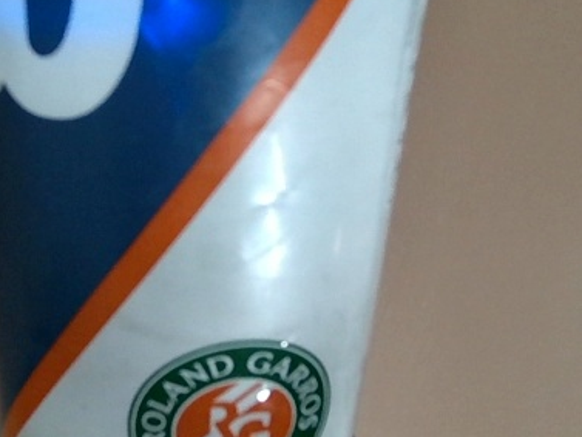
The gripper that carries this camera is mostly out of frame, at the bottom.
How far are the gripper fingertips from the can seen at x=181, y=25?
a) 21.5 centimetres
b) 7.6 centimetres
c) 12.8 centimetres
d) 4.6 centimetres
c) 12.8 centimetres

